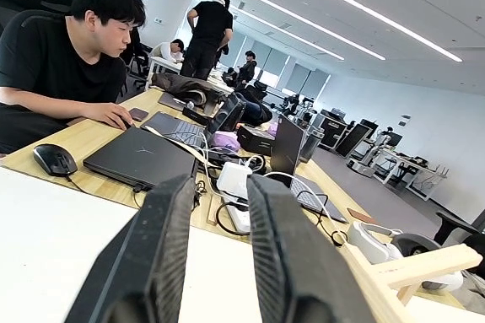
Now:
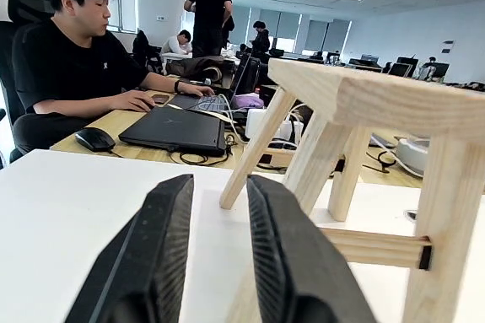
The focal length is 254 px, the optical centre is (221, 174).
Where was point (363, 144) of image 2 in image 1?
hidden
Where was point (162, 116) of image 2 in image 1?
[136, 142]
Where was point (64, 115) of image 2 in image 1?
[29, 110]
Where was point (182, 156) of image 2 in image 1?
hidden
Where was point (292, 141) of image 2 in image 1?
hidden
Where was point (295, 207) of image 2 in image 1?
on the gripper
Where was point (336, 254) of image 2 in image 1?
on the gripper
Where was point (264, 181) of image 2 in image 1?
on the gripper
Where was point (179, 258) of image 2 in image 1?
on the gripper
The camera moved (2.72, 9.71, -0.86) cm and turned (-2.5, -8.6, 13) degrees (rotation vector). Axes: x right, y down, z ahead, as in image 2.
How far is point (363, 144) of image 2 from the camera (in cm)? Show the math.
Match in image 1: hidden, so can't triangulate
Estimated depth ~ 35.6 cm
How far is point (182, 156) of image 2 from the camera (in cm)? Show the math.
Match in image 1: hidden, so can't triangulate
Estimated depth ~ 60.7 cm
